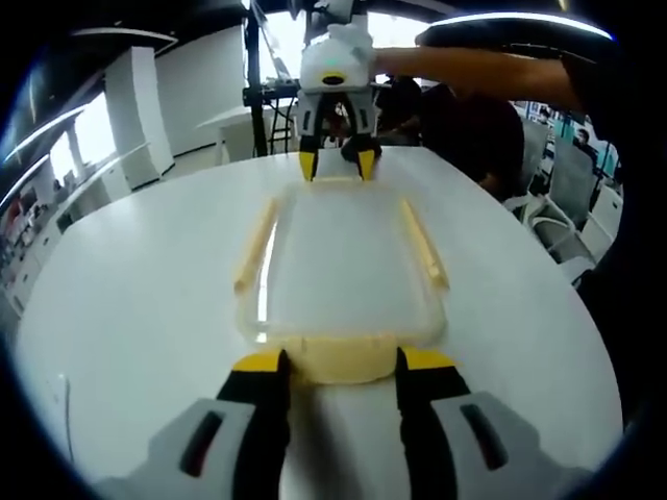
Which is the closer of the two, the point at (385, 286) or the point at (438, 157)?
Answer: The point at (385, 286).
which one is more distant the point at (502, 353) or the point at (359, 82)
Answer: The point at (359, 82).
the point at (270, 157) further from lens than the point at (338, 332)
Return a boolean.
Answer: True
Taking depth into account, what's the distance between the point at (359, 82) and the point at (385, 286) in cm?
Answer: 21.4 centimetres.
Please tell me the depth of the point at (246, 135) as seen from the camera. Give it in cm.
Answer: 184.3 centimetres.
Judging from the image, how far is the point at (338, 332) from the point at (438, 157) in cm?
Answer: 39.6 centimetres.
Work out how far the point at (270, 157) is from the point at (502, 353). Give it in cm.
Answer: 44.2 centimetres.
